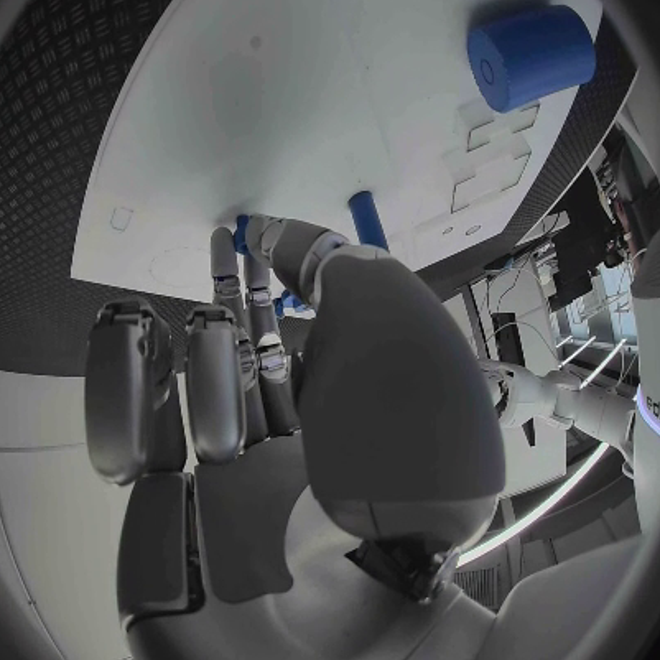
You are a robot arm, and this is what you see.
The point at x=199, y=259 vs the point at x=155, y=198, which is nearer the lens?
=> point at x=155, y=198
Tell me how far into the scene the point at x=165, y=132 sits, measured from the camera. Use centimeters. Just the number.
=> 6.1
For the point at x=250, y=73 and the point at x=209, y=165, whose distance to the camera is larger?
=> point at x=209, y=165
Checking: how far is the point at x=122, y=214 from my camera right now, in centimeters? Just the number.
=> 8.5
Find out if the point at x=318, y=186 is farther than 6 centimeters from the camera
True or false?
=> true
